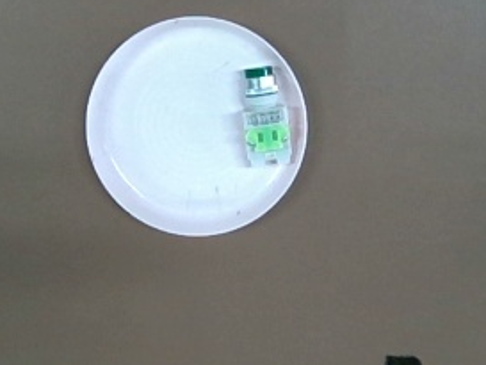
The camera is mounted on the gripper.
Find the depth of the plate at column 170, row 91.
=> About 0.587 meters from the camera.
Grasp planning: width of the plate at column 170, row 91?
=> I'd estimate 0.184 meters.
